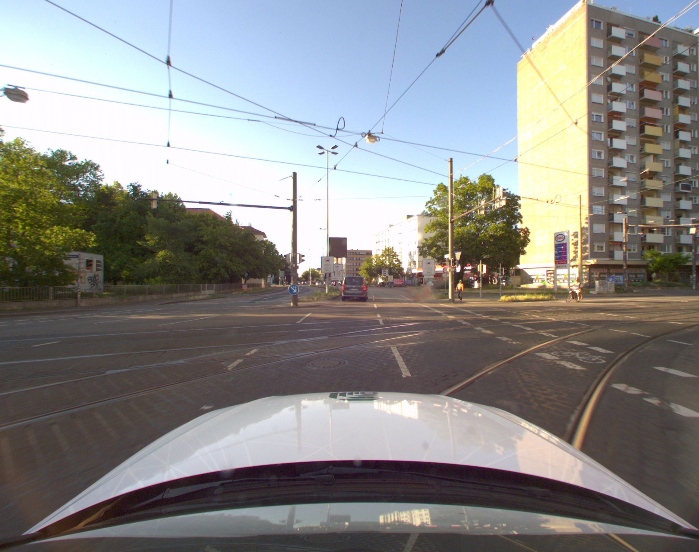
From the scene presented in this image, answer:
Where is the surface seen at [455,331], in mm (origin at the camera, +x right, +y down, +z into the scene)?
(3302, 1709, 9321)

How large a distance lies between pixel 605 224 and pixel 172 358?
189ft

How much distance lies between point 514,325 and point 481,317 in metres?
2.31

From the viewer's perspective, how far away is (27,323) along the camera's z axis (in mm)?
12267

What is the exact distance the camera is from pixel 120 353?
262 inches

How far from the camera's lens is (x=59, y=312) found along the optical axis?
17353 millimetres

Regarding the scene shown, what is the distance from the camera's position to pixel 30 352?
6.65 meters

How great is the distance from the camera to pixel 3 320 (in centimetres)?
1340

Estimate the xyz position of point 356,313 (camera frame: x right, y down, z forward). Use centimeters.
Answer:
(33, 180, 1427)

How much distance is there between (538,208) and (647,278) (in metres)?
18.9

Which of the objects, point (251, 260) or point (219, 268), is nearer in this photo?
point (219, 268)

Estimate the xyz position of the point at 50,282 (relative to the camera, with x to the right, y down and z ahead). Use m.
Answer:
(-20.47, 0.44, 20.47)

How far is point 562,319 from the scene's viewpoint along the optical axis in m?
12.1

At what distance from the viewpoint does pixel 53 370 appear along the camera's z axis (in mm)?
5345

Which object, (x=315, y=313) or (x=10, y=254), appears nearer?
(x=315, y=313)

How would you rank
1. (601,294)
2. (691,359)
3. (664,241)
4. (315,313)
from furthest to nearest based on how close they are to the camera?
(664,241), (601,294), (315,313), (691,359)

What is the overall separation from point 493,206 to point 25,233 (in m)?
28.2

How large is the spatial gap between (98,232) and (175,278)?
18883 mm

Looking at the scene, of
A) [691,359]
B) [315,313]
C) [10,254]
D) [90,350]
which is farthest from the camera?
[10,254]

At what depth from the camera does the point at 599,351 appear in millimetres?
6501

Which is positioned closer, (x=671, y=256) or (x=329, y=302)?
(x=329, y=302)

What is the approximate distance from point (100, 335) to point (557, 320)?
1613cm

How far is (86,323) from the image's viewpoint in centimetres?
1191
